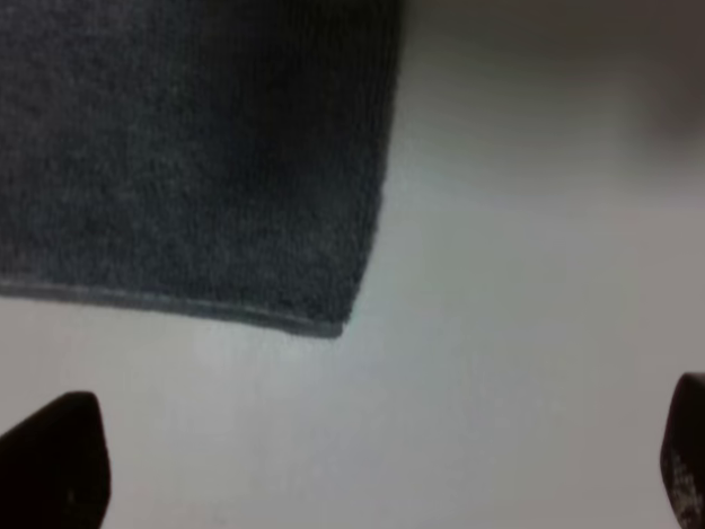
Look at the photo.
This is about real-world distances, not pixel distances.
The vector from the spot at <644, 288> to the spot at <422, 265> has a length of 6 cm.
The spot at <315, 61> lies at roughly 18 cm from the camera.
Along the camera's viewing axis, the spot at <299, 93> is 18 cm out.
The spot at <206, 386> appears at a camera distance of 20 cm.
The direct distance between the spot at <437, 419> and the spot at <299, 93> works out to 10 cm.
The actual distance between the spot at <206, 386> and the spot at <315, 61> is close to 10 cm.
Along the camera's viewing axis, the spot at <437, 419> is 20 cm out.
